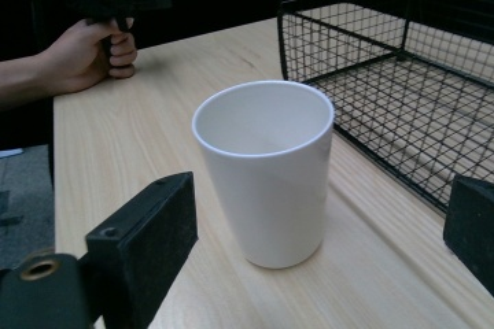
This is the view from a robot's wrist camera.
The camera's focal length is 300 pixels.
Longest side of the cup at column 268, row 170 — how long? 11.7 centimetres
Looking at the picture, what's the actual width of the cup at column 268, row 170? 6.0 centimetres
